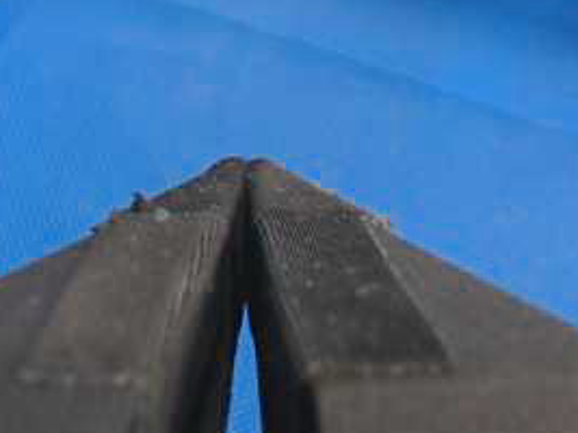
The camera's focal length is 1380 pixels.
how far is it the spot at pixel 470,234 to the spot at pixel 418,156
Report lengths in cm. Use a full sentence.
The actual distance between the spot at pixel 470,234 and the spot at pixel 418,156 is close to 2.2cm.

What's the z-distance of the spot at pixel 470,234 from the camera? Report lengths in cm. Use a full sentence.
The distance between the lens and the spot at pixel 470,234 is 27.8cm.

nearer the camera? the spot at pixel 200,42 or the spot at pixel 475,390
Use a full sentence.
Between the spot at pixel 200,42 and the spot at pixel 475,390, the lens is nearest to the spot at pixel 475,390.

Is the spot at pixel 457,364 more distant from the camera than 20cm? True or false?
false

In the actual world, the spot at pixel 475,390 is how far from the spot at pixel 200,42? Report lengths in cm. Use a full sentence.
distance from the spot at pixel 475,390 to the spot at pixel 200,42 is roughly 23.3cm

